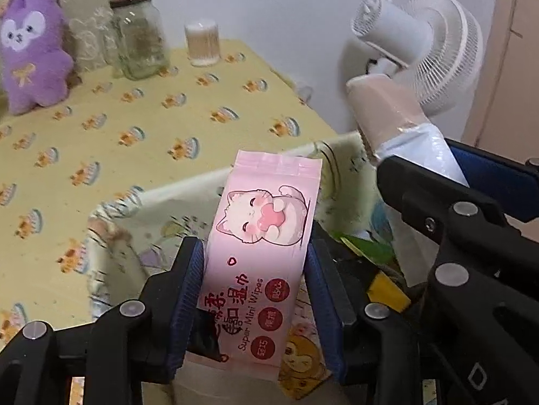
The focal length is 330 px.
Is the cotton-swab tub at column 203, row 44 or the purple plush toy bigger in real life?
The purple plush toy
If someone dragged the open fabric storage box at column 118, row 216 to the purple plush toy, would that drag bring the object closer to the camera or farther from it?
Farther
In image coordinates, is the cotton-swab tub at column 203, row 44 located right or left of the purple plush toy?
Right
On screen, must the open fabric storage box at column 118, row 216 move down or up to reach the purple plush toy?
Up
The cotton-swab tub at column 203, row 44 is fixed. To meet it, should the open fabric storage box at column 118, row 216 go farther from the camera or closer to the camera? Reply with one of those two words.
Farther
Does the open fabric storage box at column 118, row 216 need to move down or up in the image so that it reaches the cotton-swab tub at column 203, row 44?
Up
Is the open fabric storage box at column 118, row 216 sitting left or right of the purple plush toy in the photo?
Right
